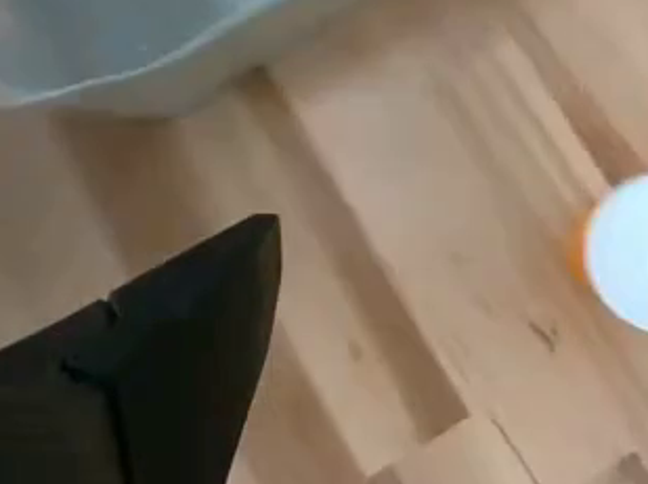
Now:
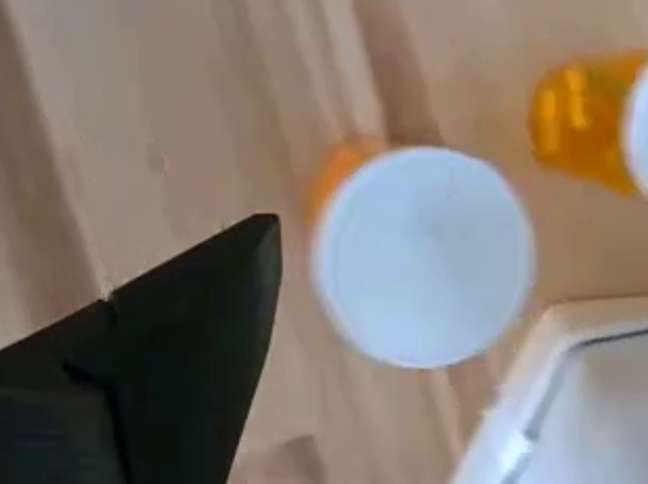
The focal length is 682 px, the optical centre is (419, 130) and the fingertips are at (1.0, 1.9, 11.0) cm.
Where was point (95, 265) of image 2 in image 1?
[435, 347]
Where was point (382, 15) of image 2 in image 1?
[584, 110]
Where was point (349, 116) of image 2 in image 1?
[582, 188]
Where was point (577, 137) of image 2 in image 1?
out of view
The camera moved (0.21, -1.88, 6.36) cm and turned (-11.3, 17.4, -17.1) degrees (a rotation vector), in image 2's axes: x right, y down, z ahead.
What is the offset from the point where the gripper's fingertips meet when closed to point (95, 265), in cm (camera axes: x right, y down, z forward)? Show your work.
Same point in image 1: (435, 347)
Lens distortion: small
With the camera's turn undone = (435, 347) rotated by (11.3, -17.4, 17.1) degrees = (182, 178)
Shift in x = 182 - 95 = 87 px
Pixels from centre = 182 - 419 = -237 px
Depth = (focal length · move right - pixels from centre · move ahead) / shift = (682 · 0.21 - (-237) · 6.36) / 87 = (143.22 - (-1507.32)) / 87 = 1650.54 / 87 = 19.0 cm
Right of the camera = (x - centre x) · depth / focal length = (95 - 419) · 19.0 / 682 = -9.0 cm
Down from the camera = (y - centre y) · depth / focal length = (265 - 130) · 19.0 / 682 = 3.8 cm
From the fingertips = (right, down, depth) - fingertips = (-9.0, 3.8, 19.0) - (1.0, 1.9, 11.0) = (-10.0, 1.9, 8.0) cm
Between the fingers? no
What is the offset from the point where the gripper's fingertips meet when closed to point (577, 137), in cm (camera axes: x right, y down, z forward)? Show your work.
Same point in image 1: out of view, so can't triangulate
Depth ≈ 19.1 cm
Right of the camera = (x - centre x) · depth / focal length = (577 - 419) · 19.1 / 682 = 4.4 cm
Down from the camera = (y - centre y) · depth / focal length = (137 - 130) · 19.1 / 682 = 0.2 cm
From the fingertips = (right, down, depth) - fingertips = (4.4, 0.2, 19.1) - (1.0, 1.9, 11.0) = (3.4, -1.7, 8.1) cm
Between the fingers? no
